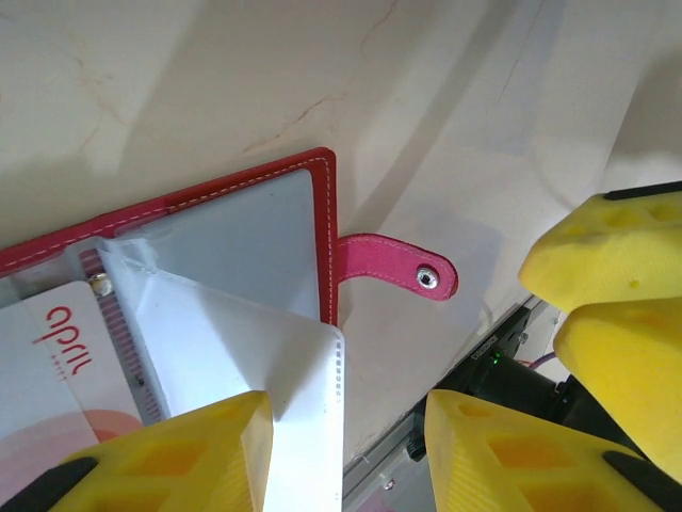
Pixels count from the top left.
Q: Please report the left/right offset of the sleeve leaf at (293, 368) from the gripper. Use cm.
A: 1.2 cm to the left
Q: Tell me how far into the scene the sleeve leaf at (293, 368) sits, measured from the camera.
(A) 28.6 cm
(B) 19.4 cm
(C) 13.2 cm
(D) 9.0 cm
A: D
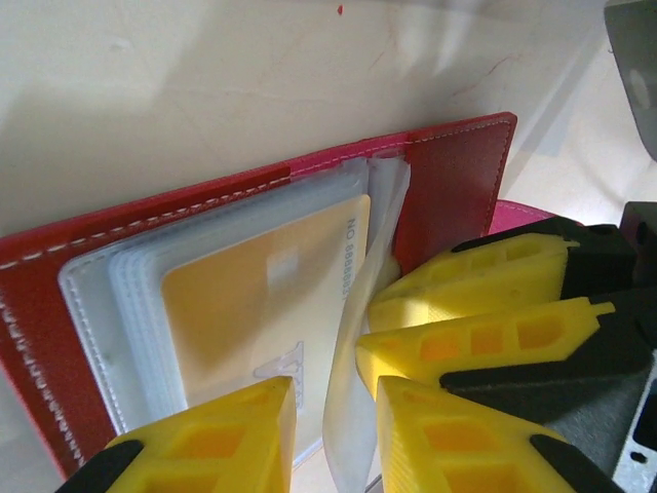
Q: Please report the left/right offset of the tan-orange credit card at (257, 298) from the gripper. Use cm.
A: 1.7 cm to the left
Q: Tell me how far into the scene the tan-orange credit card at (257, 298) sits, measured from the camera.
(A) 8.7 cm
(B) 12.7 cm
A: A
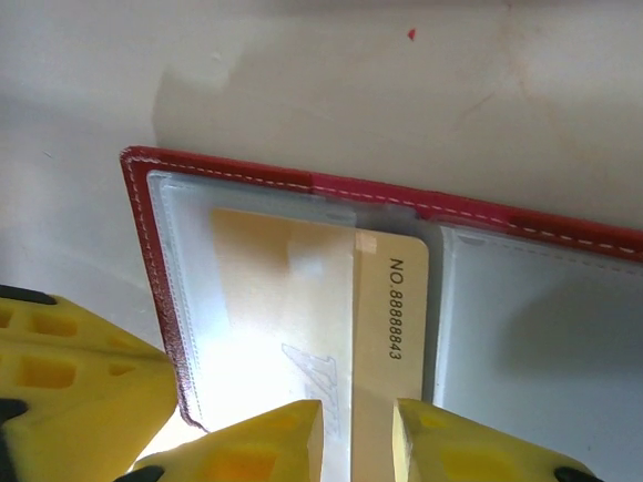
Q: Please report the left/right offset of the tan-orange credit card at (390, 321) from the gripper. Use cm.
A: 0.7 cm to the right
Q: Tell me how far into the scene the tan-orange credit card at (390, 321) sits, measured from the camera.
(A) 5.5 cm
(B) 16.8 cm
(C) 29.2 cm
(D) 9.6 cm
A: D
